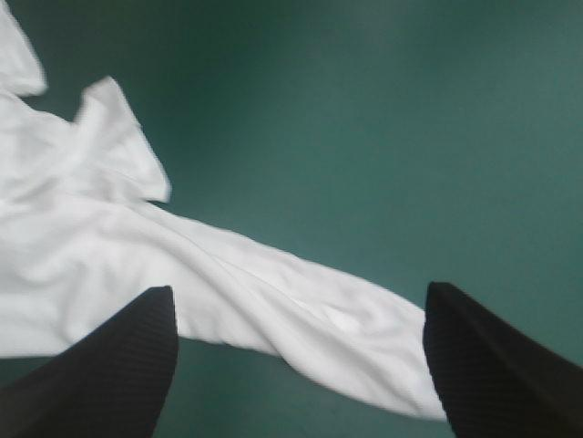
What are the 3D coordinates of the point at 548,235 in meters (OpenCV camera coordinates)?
(0.245, 0.036, 0.431)

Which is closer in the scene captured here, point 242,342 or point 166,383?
point 166,383

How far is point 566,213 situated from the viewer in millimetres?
439

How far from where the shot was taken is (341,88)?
0.436 m

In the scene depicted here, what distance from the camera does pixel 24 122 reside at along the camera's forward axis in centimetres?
38.2

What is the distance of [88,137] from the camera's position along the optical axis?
38.2cm

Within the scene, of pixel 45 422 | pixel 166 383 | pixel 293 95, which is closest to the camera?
pixel 45 422

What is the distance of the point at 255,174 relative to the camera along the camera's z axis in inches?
15.82

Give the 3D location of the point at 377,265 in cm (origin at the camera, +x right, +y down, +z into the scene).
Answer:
(7.7, 6.0, 39.8)

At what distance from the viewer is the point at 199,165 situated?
0.396 metres

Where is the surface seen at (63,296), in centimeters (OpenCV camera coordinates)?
(-17.4, 7.5, 34.9)

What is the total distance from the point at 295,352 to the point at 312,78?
0.820 feet

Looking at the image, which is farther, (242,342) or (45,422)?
(242,342)

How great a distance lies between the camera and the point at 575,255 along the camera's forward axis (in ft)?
1.413

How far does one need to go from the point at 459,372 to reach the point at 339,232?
0.988 feet

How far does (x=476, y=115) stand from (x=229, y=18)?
26.1 cm

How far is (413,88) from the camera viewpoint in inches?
17.61

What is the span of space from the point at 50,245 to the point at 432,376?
0.328 m

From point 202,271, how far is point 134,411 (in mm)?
278

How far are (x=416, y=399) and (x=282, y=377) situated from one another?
0.107m

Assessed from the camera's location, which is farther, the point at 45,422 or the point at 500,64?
the point at 500,64

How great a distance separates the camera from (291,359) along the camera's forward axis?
35.0cm

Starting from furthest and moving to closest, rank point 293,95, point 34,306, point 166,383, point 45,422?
1. point 293,95
2. point 34,306
3. point 166,383
4. point 45,422
